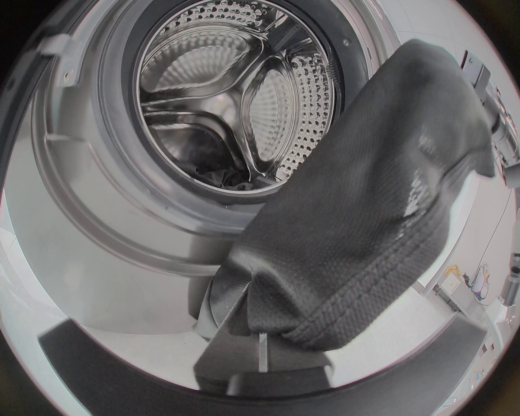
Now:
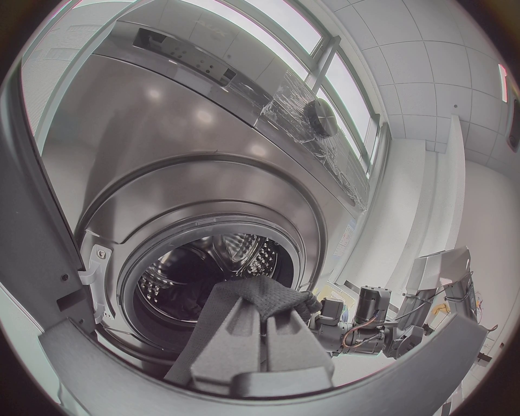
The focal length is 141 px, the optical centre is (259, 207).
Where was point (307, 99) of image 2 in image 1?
out of view
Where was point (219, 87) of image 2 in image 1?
out of view
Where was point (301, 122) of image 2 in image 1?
out of view
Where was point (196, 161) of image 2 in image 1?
out of view
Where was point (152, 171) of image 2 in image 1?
out of view
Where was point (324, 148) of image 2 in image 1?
out of view
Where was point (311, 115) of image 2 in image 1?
out of view
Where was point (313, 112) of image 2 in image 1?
out of view
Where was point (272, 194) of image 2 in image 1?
out of view
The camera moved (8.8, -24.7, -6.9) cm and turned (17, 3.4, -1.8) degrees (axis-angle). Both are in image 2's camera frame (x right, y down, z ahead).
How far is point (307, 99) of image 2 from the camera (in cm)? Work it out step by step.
Same point in image 1: out of view, so can't triangulate
Depth ≈ 16.1 cm
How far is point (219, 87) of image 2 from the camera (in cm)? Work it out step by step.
Same point in image 1: out of view, so can't triangulate
Depth ≈ 10.8 cm
